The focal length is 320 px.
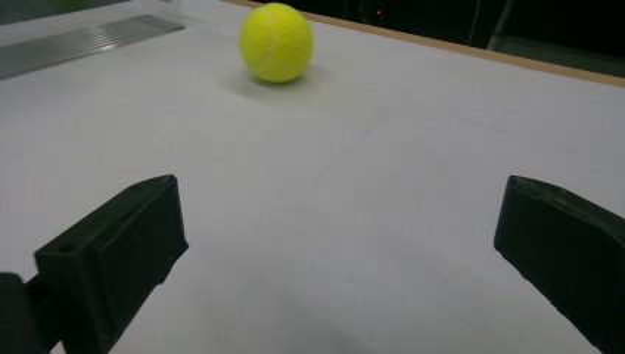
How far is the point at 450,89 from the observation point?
0.298 metres

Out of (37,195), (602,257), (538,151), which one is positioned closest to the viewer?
(602,257)

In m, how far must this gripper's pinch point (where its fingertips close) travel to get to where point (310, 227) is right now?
0.063

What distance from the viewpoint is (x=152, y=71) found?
317 mm

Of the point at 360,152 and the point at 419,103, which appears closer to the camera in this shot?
the point at 360,152

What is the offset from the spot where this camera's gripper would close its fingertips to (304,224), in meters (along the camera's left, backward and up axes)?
(0.013, -0.060, -0.019)

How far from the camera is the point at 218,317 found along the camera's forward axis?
5.24 inches

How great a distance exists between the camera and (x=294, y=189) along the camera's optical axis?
0.192m

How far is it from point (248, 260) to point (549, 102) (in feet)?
0.956

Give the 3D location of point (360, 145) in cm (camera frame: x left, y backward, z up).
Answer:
(-3.4, -22.7, 2.2)

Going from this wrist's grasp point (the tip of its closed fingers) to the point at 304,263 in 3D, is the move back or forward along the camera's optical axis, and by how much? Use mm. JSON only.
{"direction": "forward", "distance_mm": 42}

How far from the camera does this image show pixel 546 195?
0.077m

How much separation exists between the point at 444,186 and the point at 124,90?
0.277 meters

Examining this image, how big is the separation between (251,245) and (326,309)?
0.049 meters

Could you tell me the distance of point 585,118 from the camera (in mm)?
262

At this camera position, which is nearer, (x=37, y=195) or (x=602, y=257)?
(x=602, y=257)

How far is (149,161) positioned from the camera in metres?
0.209

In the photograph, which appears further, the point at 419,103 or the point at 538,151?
the point at 419,103

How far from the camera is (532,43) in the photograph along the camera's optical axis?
1286 millimetres

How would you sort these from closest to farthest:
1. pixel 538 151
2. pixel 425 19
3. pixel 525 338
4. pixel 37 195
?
1. pixel 525 338
2. pixel 37 195
3. pixel 538 151
4. pixel 425 19

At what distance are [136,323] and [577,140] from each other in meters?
0.303

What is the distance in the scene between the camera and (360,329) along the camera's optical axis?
5.15 inches

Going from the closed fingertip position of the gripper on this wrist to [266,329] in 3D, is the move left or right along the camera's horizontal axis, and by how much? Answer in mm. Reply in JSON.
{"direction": "left", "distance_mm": 27}

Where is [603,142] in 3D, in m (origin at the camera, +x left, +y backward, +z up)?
(-0.216, -0.236, 0.025)

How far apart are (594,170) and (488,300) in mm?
143

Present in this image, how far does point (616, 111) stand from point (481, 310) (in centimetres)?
25.5

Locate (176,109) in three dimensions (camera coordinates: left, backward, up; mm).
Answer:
(111, -260, 54)
